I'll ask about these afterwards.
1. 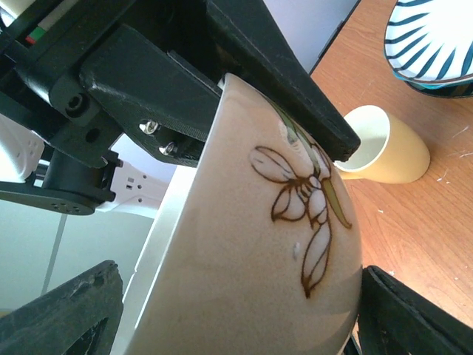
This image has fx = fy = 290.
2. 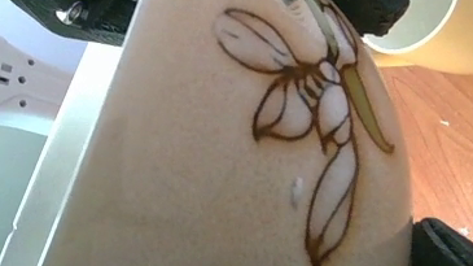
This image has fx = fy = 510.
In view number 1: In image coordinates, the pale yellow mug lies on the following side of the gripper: right.
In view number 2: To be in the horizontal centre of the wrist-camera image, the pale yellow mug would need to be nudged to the left.
